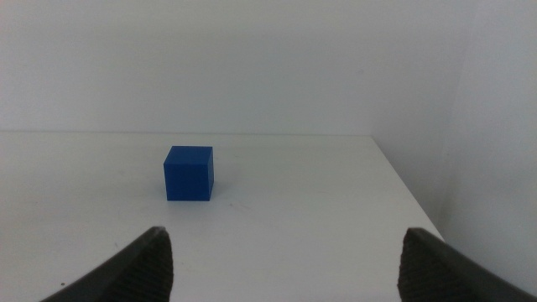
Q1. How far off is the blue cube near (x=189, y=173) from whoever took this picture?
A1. 44.8 cm

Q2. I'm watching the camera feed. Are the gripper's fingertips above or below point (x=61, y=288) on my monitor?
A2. Above

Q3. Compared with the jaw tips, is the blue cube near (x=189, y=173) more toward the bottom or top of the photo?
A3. Top

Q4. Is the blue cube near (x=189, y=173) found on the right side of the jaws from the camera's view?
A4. No

